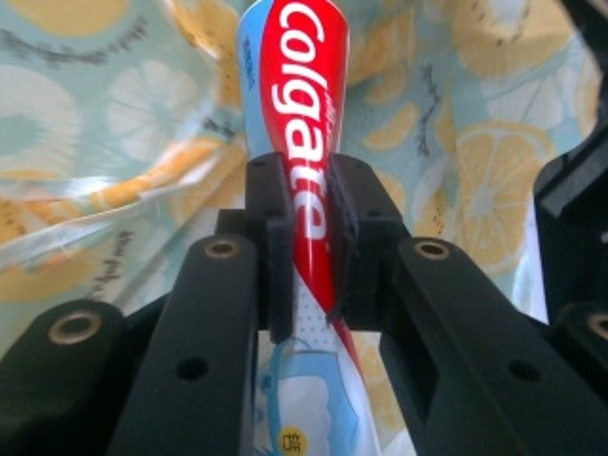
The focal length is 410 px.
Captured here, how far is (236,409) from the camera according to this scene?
4.6cm

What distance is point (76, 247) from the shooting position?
0.553ft

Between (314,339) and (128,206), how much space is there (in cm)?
12.4

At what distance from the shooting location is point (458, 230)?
206 mm

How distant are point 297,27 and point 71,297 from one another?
0.133 meters

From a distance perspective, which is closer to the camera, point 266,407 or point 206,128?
point 266,407

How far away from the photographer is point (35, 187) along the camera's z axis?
0.174 meters

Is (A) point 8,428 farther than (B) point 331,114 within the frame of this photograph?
No

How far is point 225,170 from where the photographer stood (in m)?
0.195

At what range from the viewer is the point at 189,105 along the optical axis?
0.678 feet

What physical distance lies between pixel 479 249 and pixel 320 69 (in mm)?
129

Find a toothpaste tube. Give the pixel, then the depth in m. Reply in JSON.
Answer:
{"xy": [304, 122], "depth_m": 0.108}

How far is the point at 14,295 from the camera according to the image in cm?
15.6

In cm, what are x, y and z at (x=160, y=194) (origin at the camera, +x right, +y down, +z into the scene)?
(-6.6, -1.5, 18.5)

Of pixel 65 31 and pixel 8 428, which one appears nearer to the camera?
pixel 8 428

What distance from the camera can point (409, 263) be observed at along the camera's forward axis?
0.242 feet

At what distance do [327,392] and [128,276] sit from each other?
112 millimetres

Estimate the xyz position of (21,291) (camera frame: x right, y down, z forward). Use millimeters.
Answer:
(-113, 26, 157)
